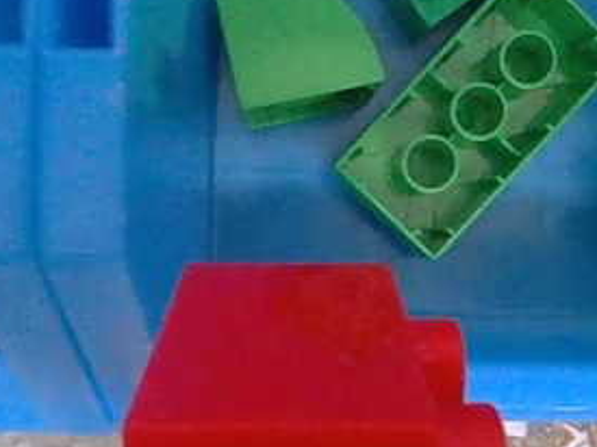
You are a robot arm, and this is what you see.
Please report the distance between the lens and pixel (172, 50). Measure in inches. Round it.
Approx. 6 inches
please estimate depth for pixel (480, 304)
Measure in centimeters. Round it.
Approx. 21 centimeters
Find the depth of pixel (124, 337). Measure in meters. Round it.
Approx. 0.12 meters
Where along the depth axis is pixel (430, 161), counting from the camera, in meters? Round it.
Approx. 0.20 meters
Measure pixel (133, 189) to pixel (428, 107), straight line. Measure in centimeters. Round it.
Approx. 11 centimeters
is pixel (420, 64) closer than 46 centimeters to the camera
Yes
